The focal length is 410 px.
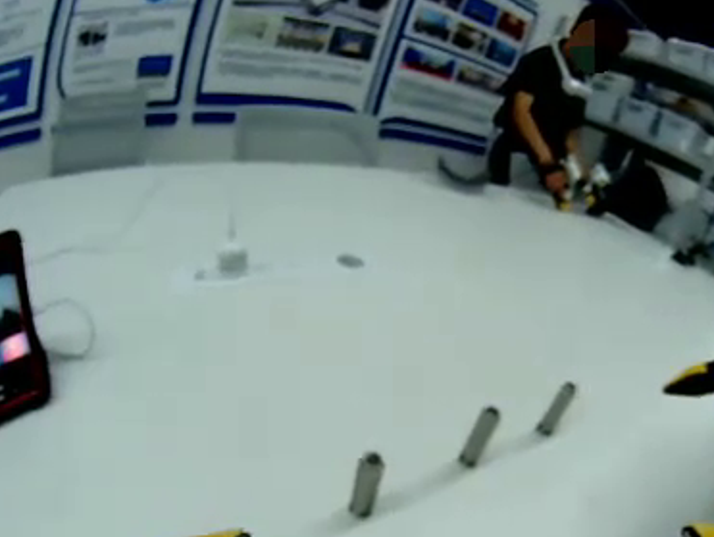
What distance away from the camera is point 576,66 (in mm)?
1299

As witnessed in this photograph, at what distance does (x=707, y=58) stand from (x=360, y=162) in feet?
7.423

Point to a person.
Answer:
(551, 104)

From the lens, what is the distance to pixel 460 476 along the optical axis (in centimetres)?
26.9

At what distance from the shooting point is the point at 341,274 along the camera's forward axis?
53.4 centimetres

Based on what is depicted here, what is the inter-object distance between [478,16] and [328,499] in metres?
2.670

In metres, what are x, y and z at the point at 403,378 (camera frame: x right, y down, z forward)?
(0.041, 0.101, 0.366)

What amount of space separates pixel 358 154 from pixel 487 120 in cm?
181.3

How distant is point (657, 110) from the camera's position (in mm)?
1944

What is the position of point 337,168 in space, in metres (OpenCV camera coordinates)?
(-0.061, -0.274, 1.103)

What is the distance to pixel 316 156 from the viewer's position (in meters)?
1.110

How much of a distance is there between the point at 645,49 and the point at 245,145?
254.6cm

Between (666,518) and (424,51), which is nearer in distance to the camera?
(666,518)

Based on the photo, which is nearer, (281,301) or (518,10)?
(281,301)

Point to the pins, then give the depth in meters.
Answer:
(482, 435), 0.263 meters

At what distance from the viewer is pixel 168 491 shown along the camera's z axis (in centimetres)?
22.3

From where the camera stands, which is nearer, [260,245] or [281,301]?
[281,301]

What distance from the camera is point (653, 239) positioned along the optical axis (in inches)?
57.58

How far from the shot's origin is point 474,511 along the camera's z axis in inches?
9.44
